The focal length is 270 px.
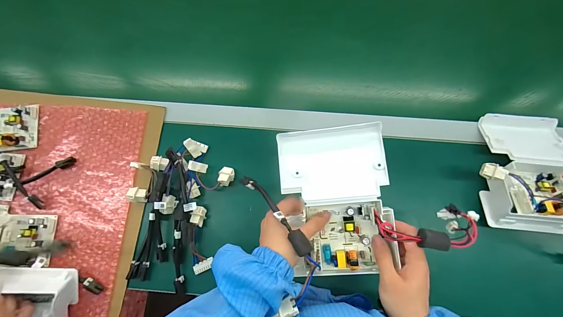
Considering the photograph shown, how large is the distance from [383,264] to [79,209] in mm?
503

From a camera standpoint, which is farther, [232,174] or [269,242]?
[232,174]

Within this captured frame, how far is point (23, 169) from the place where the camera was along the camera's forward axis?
484 millimetres

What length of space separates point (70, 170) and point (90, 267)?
178mm

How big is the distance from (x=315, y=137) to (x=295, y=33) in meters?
0.736

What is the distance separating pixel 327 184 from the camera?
0.334 meters

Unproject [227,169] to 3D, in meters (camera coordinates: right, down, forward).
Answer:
(-0.096, 0.019, 0.469)

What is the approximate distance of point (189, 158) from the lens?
0.481 meters

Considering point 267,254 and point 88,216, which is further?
point 88,216

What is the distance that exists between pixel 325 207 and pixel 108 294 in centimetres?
38.4

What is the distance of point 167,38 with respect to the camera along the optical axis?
2.853 ft

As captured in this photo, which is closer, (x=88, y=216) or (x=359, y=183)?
(x=359, y=183)

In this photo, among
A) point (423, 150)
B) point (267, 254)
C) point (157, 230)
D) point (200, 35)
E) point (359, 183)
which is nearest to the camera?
point (267, 254)

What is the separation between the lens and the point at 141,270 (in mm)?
438

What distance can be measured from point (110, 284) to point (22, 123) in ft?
1.148

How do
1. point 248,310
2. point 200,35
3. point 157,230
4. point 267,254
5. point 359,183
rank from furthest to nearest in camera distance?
point 200,35, point 157,230, point 359,183, point 267,254, point 248,310

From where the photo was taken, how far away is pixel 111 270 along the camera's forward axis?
44.3cm

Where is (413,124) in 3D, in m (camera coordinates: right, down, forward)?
(0.248, -0.065, 0.498)

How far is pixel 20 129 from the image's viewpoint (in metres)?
0.499

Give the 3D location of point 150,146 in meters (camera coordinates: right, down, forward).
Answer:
(-0.245, -0.023, 0.495)

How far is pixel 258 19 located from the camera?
902 millimetres

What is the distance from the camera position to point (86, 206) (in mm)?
471

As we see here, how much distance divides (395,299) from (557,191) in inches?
14.33
